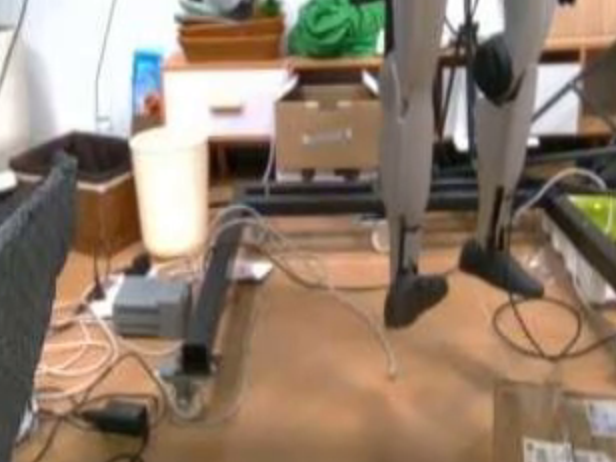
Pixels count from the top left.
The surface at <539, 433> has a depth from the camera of 96 centimeters.
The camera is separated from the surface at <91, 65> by 272 centimeters.
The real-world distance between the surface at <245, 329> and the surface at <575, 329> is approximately 83 centimeters.
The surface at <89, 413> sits 138 centimeters from the camera.
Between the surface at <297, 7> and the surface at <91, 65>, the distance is 90 centimeters.
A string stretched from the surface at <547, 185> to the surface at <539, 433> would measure 114 centimeters.
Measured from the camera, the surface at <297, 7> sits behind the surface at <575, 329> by 98 centimeters.
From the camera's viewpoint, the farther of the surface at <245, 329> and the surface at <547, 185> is the surface at <547, 185>.
